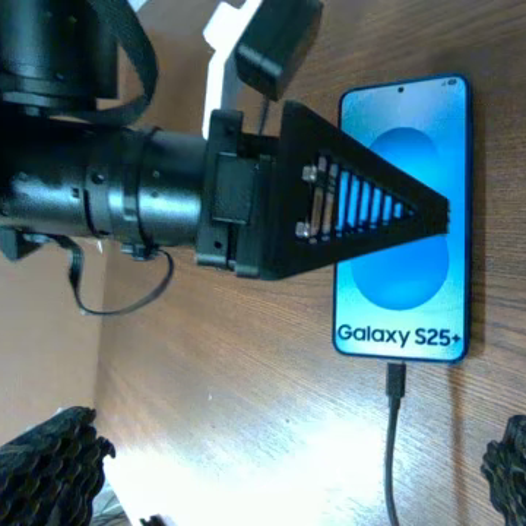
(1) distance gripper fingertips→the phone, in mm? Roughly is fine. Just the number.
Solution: 185
